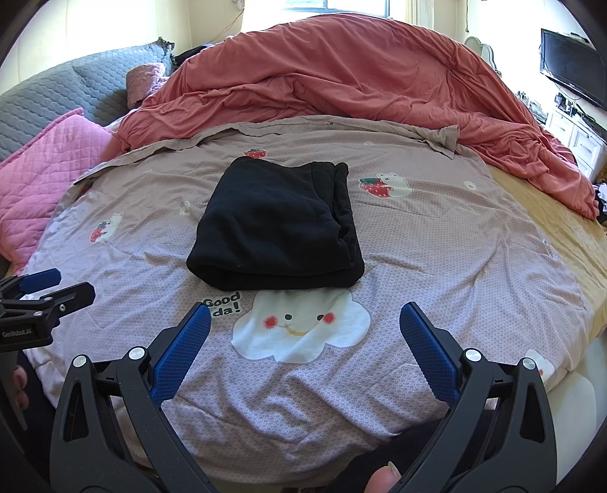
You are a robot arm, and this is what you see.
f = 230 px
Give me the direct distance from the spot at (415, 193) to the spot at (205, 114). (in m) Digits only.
0.616
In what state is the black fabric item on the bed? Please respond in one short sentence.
The black fabric item is neatly folded.
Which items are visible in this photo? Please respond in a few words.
Bed, printed sheet, black cloth, pillows, coral bedding, television, grippers
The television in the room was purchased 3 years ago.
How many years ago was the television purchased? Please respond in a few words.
3 years ago
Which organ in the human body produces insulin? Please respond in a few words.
The pancreas
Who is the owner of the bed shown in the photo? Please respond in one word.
Unknown
